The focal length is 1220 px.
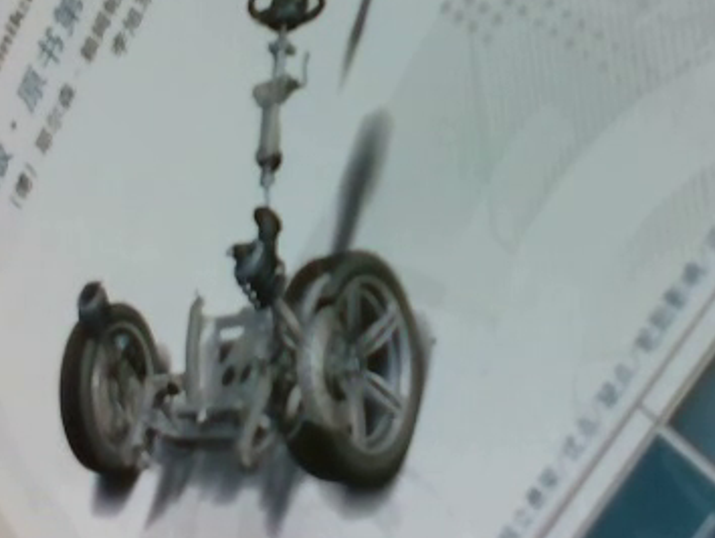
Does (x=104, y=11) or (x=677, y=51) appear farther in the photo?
(x=104, y=11)

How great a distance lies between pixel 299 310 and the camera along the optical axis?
1.031 ft

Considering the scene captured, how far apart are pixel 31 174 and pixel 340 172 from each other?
0.127 meters

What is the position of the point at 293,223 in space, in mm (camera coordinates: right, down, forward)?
(-16, -12, 316)

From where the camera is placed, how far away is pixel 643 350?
24.7 cm

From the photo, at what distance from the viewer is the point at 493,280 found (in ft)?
0.895

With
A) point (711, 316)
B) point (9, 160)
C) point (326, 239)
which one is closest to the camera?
point (711, 316)

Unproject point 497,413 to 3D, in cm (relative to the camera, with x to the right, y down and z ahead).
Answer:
(3.1, 3.2, 27.2)

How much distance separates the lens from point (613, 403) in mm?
252

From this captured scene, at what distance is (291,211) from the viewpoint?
317 millimetres

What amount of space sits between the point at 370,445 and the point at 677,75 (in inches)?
4.52

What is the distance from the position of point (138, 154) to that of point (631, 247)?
161mm

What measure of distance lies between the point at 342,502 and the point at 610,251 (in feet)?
0.316

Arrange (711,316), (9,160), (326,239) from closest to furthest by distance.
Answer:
(711,316) < (326,239) < (9,160)

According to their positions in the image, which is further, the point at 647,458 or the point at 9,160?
the point at 9,160

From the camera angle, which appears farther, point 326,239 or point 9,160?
point 9,160

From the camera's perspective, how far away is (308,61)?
31.2 cm

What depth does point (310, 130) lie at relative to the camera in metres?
0.312

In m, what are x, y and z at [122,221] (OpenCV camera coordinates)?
(-0.068, -0.014, 0.359)

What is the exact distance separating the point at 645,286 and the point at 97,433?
0.602 ft

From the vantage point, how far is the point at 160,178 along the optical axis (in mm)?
348

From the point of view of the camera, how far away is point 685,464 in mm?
241

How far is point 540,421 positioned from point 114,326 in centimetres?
14.8
